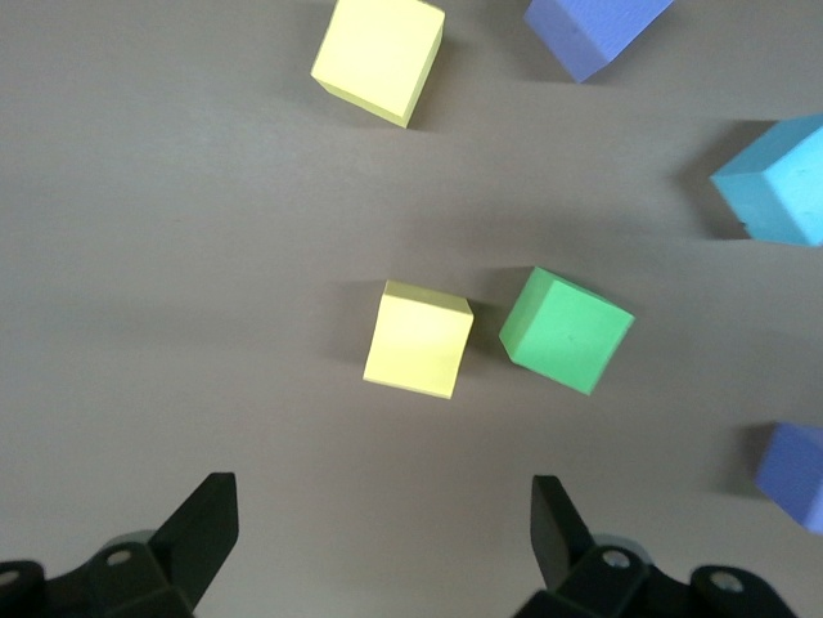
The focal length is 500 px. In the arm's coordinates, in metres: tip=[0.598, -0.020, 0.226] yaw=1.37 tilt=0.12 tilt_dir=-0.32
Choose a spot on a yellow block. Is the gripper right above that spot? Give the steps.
Yellow block: pixel (421, 331)
Spot straight below the gripper: (403, 354)
Gap right in the picture ≈ 0.013 m
Gap up in the picture ≈ 0.016 m
Picture right, in the arm's axes = (cos(yaw), sin(yaw)) = (cos(1.37), sin(1.37)) = (0.199, 0.980)
Picture up, in the arm's axes = (-sin(yaw), cos(yaw)) = (-0.980, 0.199)
Move = gap right × picture right + gap up × picture up = 0.013 × (0.199, 0.980) + 0.016 × (-0.980, 0.199) = (-0.013, 0.016) m
New position = tip + move = (0.598, -0.020) + (-0.013, 0.016) = (0.585, -0.004) m
Distance to move = √((-0.013)² + 0.016²) = 0.021 m
Lined up (within 0.02 m)? 0.021 ≥ 0.02, so no
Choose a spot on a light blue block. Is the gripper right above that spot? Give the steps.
Light blue block: pixel (769, 183)
Spot straight below the gripper: (403, 354)
Gap right in the picture ≈ 0.232 m
Gap up in the picture ≈ 0.107 m
Picture right, in the arm's axes = (cos(yaw), sin(yaw)) = (cos(1.37), sin(1.37)) = (0.199, 0.980)
Picture up, in the arm's axes = (-sin(yaw), cos(yaw)) = (-0.980, 0.199)
Move = gap right × picture right + gap up × picture up = 0.232 × (0.199, 0.980) + 0.107 × (-0.980, 0.199) = (-0.059, 0.249) m
New position = tip + move = (0.598, -0.020) + (-0.059, 0.249) = (0.539, 0.229) m
Distance to move = √((-0.059)² + 0.249²) = 0.256 m
Lined up (within 0.02 m)? 0.256 ≥ 0.02, so no
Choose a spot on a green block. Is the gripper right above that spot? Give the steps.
Green block: pixel (561, 331)
Spot straight below the gripper: (403, 354)
Gap right in the picture ≈ 0.106 m
Gap up in the picture ≈ 0.014 m
Picture right, in the arm's axes = (cos(yaw), sin(yaw)) = (cos(1.37), sin(1.37)) = (0.199, 0.980)
Picture up, in the arm's axes = (-sin(yaw), cos(yaw)) = (-0.980, 0.199)
Move = gap right × picture right + gap up × picture up = 0.106 × (0.199, 0.980) + 0.014 × (-0.980, 0.199) = (0.007, 0.107) m
New position = tip + move = (0.598, -0.020) + (0.007, 0.107) = (0.605, 0.087) m
Distance to move = √(0.007² + 0.107²) = 0.107 m
Lined up (within 0.02 m)? 0.107 ≥ 0.02, so no
